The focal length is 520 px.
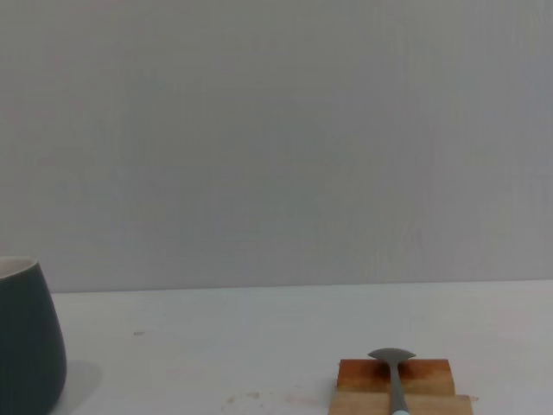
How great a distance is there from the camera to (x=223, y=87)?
48.0 centimetres

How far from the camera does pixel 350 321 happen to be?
421 millimetres

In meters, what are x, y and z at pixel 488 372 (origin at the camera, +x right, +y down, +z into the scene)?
(0.128, 0.101, 0.328)

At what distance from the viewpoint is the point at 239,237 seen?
51.6 centimetres

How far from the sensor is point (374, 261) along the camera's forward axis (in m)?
0.51

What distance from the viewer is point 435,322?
409mm

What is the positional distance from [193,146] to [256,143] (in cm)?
6.1

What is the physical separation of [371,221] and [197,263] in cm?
17.9

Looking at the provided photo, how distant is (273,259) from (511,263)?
22.4 centimetres

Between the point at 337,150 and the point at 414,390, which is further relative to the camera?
the point at 337,150

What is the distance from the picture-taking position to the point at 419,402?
0.27 meters

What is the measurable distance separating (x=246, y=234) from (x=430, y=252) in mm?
178

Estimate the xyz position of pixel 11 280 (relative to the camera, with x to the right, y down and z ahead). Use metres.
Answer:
(-0.145, 0.038, 0.282)

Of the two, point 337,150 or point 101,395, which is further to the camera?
point 337,150

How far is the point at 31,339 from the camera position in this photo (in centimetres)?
29.1

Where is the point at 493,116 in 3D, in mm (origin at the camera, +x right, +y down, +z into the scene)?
(186, -81, 464)

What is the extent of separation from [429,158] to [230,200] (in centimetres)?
19.0

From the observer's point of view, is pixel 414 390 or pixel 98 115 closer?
pixel 414 390

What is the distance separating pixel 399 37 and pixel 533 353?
0.895 feet

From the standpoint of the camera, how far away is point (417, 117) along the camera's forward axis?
470mm

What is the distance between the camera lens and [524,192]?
478 mm
